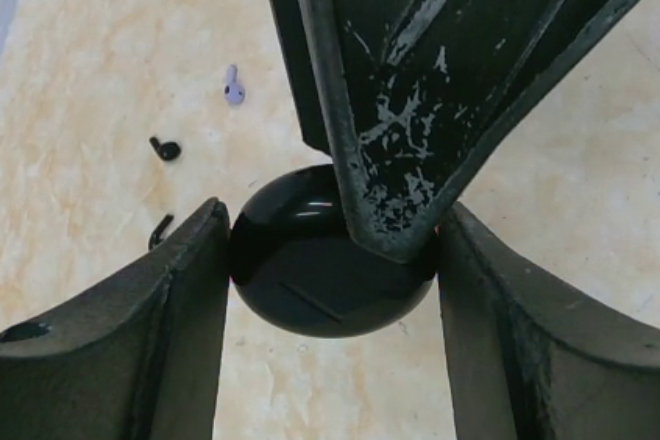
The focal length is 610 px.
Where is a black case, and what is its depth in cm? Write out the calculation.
Pixel: (334, 300)
Opposite edges: (244, 206), (403, 315)
Apparent span = √((403 − 244)² + (315 − 206)²) = 193 px
True span ≈ 4.4 cm
Depth = focal length × true span ÷ apparent span = 610 × 4.4 ÷ 193 = 13.9 cm
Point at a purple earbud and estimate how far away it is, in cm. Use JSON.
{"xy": [230, 88], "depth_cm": 44.1}
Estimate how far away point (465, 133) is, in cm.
10.0
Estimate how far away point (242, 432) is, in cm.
38.4
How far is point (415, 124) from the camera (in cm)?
9.8
